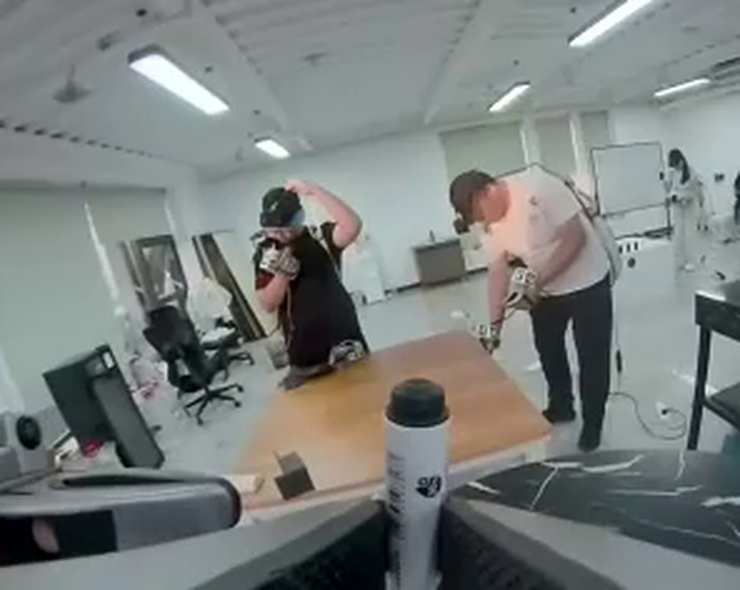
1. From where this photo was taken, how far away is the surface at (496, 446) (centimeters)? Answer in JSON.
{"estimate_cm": 100.3}
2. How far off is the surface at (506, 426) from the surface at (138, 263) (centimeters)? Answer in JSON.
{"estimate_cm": 493.1}
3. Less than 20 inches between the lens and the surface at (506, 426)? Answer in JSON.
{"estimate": false}
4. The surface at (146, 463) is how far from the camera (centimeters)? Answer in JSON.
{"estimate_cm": 262.2}
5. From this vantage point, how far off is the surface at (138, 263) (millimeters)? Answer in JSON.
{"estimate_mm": 4556}
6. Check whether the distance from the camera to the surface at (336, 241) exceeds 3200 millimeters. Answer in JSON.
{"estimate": false}
